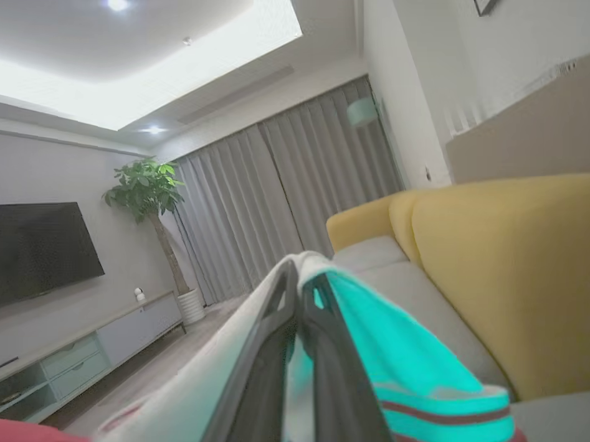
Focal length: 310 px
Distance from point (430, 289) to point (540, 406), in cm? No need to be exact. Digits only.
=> 73
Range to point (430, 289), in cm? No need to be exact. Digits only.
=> 118
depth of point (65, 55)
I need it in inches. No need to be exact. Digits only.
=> 95
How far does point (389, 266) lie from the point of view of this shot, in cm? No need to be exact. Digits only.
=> 171
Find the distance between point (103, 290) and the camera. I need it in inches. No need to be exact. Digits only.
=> 112
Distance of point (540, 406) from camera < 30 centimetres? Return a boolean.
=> False
